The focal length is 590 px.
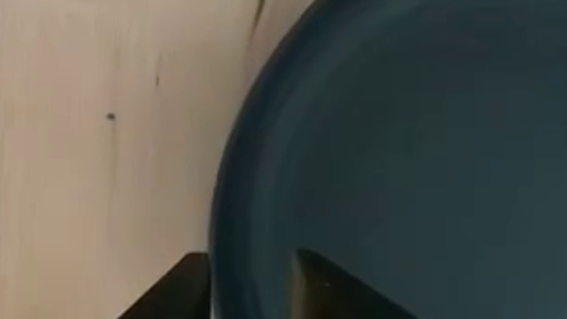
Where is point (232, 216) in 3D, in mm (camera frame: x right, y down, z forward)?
(-20, 22, 230)

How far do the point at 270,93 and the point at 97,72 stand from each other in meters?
0.068

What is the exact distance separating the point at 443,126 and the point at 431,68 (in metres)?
0.024

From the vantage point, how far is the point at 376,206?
24.7 centimetres

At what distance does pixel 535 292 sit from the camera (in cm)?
26.8

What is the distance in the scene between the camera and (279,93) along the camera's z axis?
0.226 meters

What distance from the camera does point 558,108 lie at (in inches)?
10.01

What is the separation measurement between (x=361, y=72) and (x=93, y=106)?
0.344 feet

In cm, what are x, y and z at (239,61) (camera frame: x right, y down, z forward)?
(-1.8, -3.9, 23.5)

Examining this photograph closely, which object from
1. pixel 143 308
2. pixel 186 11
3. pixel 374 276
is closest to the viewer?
pixel 143 308

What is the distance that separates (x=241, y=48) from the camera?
234 mm

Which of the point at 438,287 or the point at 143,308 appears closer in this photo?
the point at 143,308

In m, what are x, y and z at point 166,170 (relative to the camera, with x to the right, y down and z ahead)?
(-0.048, 0.004, 0.236)

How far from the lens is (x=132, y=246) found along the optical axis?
0.239 metres

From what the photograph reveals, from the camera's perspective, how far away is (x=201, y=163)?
23.9cm

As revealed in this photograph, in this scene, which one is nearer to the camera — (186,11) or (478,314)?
(186,11)

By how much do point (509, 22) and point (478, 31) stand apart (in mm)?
12

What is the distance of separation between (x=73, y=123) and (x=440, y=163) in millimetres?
147

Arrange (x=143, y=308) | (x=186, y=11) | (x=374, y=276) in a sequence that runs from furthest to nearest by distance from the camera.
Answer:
1. (x=374, y=276)
2. (x=186, y=11)
3. (x=143, y=308)

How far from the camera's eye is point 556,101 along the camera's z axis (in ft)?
0.832

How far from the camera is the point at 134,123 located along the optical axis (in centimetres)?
23.0

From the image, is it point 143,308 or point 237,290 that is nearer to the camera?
point 143,308
